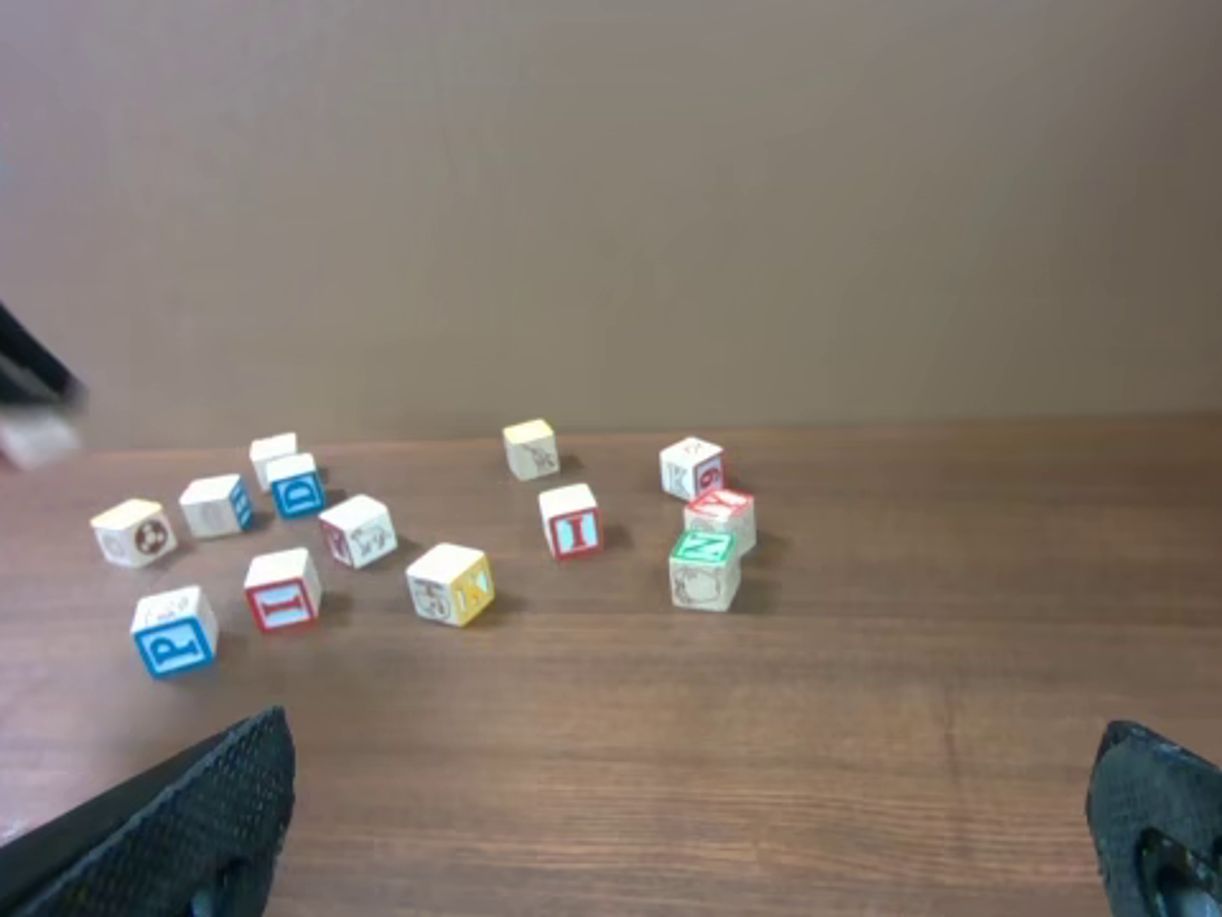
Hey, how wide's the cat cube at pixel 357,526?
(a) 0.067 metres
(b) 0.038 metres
b
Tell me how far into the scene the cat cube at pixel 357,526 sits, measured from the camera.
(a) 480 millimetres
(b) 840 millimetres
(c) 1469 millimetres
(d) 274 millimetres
a
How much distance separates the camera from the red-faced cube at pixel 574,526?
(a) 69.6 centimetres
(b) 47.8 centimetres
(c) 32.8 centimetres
b
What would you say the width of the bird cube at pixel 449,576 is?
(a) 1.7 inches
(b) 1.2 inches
a
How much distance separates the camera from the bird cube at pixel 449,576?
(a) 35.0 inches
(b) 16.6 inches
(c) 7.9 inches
b
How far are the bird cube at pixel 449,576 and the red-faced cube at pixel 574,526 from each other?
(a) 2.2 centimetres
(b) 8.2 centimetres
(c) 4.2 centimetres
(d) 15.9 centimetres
b
